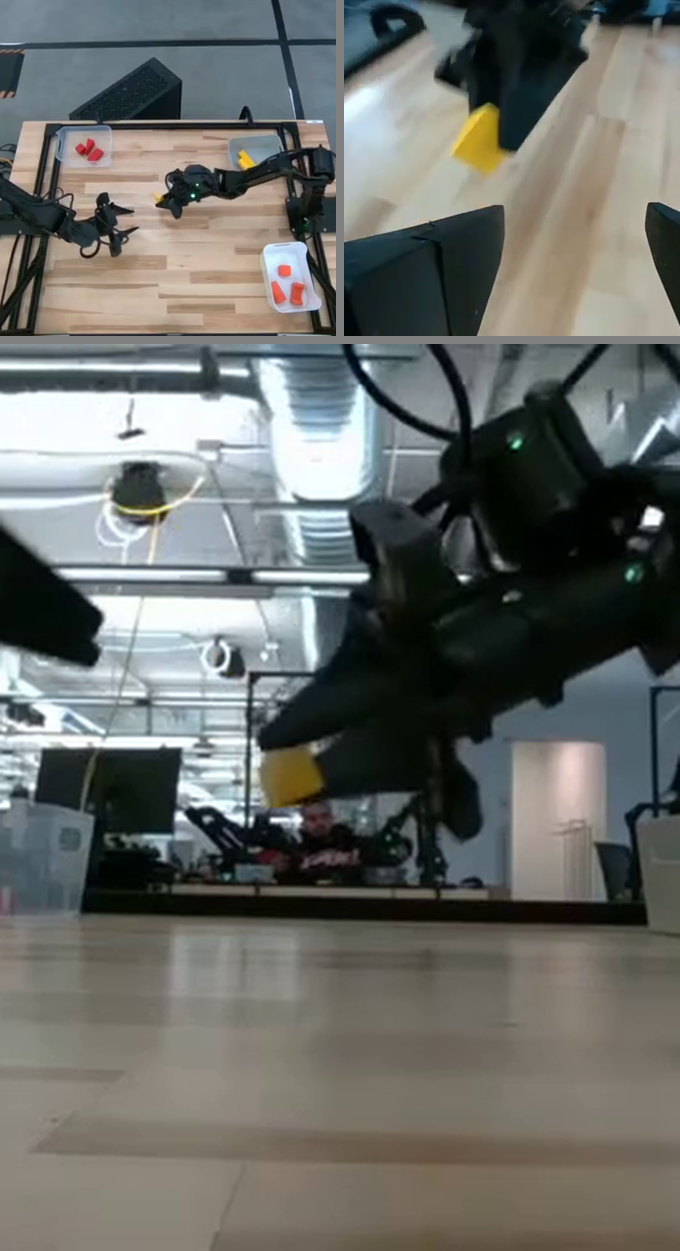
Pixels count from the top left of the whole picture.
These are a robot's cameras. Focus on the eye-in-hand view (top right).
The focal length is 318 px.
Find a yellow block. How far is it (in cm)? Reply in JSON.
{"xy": [478, 140], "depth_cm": 20.0}
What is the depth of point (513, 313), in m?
0.219
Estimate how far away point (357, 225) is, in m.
0.281
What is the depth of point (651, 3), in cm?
56.7
